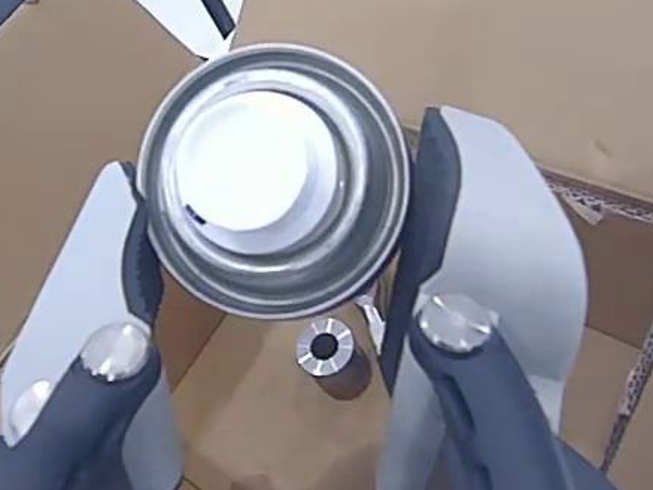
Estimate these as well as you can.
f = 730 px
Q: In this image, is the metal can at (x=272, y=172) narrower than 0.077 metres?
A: Yes.
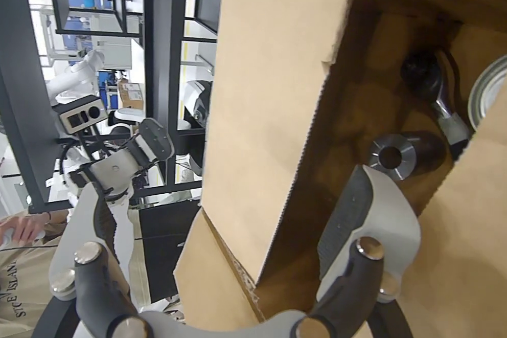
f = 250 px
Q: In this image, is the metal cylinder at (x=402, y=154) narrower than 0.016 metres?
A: No.
